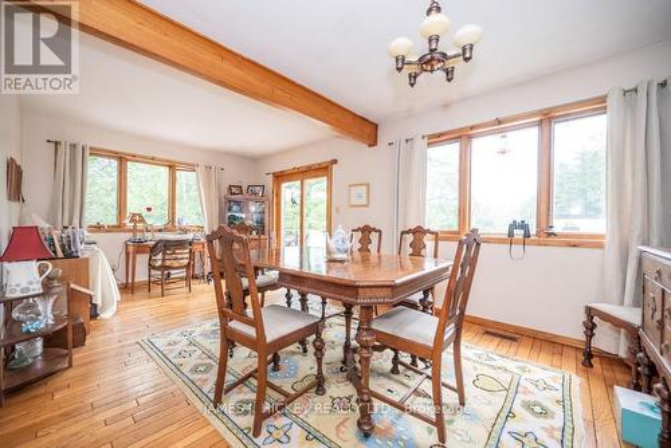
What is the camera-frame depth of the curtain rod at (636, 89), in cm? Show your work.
Edge pixels: (622, 90), (669, 82)
Physical size across the line of sight ≈ 35.9 cm
Size in the image = √((669 - 622)² + (90 - 82)²) = 48 px
Focal length ≈ 270 px
Distance = focal length · physical size / size in the image = 270 · 35.9 / 48 = 201.9 cm
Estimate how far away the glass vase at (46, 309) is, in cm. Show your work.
Edge pixels: (49, 294), (45, 325)
Physical size across the line of sight ≈ 22.4 cm
Size in the image = √((49 - 45)² + (325 - 294)²) = 31 px
Distance = focal length · physical size / size in the image = 270 · 22.4 / 31 = 195.1 cm
